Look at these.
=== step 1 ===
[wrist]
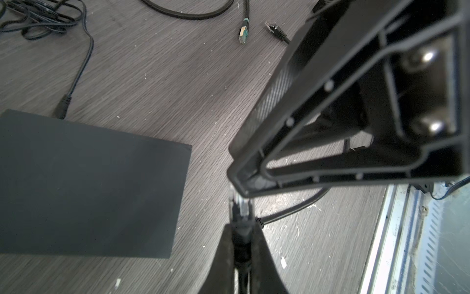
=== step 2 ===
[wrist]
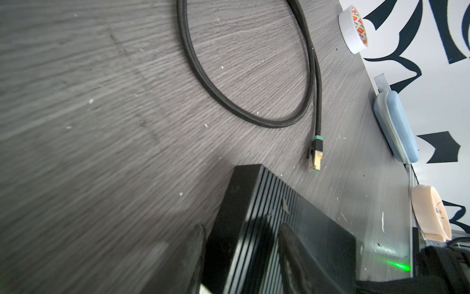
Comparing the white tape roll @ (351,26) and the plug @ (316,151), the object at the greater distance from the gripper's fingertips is the white tape roll.
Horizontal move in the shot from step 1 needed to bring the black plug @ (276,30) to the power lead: left.
